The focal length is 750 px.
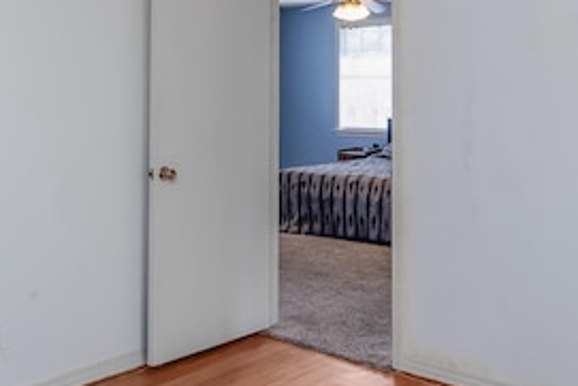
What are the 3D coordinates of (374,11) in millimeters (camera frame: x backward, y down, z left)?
(-8525, -2109, -985)

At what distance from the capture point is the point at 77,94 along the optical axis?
3273 mm

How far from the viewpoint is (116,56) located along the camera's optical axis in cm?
342

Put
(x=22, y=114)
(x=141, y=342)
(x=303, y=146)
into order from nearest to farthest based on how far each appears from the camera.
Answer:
(x=22, y=114), (x=141, y=342), (x=303, y=146)

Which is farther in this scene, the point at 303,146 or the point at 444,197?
the point at 303,146

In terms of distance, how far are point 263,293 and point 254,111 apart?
1.00 metres

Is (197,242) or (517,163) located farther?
(197,242)

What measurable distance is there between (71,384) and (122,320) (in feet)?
1.20

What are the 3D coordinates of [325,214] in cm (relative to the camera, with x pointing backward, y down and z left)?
(-655, 17, -31)

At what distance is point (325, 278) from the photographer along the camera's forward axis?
17.1 feet

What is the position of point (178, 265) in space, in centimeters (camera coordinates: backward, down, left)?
(-369, 35, 55)

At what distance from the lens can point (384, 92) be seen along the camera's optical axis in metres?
8.67

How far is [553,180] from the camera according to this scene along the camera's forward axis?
3102 millimetres

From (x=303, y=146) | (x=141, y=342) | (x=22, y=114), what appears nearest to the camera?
(x=22, y=114)

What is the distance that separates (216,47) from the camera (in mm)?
3765

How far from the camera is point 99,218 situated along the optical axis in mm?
3425

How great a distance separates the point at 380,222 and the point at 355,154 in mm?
2257

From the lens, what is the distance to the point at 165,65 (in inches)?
139

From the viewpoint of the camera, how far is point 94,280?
344cm

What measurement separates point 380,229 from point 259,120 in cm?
247

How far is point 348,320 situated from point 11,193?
2052 mm

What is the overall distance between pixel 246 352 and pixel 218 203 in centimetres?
76
